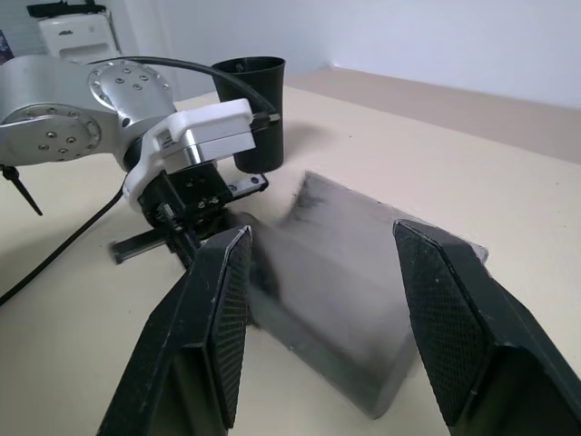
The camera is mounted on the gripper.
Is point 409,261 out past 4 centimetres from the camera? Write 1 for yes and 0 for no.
1
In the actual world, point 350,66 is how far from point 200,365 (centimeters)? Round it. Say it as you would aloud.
Eighty-seven centimetres.
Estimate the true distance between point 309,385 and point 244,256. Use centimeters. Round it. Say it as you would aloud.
Fourteen centimetres.
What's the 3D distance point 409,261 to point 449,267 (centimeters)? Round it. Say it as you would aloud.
Two centimetres.
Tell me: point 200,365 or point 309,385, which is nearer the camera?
Point 200,365.
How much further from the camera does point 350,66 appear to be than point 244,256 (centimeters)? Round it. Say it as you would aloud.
Seventy-four centimetres.
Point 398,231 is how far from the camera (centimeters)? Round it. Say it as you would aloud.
Ten centimetres.
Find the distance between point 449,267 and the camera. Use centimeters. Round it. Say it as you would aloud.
Seven centimetres.
